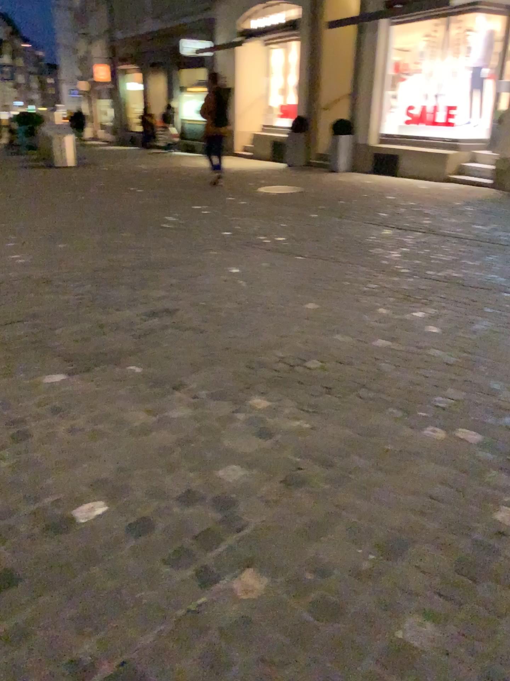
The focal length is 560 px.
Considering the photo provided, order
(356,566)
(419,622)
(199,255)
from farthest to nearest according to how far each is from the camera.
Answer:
(199,255)
(356,566)
(419,622)

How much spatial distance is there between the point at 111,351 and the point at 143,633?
1.81m

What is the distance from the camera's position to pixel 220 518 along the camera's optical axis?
182 cm

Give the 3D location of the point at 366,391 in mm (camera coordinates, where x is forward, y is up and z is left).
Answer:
(2623, -269, -524)

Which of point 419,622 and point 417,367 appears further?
point 417,367

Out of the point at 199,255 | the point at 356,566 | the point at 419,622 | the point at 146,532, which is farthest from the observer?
the point at 199,255

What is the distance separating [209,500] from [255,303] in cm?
200

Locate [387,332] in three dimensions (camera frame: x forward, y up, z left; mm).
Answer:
(3279, 3, -779)

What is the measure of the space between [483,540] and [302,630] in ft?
2.17

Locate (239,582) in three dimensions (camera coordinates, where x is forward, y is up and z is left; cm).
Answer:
(158, -70, 4)

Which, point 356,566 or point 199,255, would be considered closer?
point 356,566

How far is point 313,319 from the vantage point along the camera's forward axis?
3.47 metres

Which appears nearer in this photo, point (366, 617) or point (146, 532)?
point (366, 617)

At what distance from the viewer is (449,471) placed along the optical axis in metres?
2.06

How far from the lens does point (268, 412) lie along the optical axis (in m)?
2.44

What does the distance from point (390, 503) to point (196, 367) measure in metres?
1.29

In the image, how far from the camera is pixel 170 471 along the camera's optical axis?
2.07 m

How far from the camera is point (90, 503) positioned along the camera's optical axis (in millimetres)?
1901

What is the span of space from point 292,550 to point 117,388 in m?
1.29

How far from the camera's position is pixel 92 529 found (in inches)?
70.2

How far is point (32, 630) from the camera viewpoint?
4.74 feet

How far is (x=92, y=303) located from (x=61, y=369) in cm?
98

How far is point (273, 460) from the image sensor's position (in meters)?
2.12
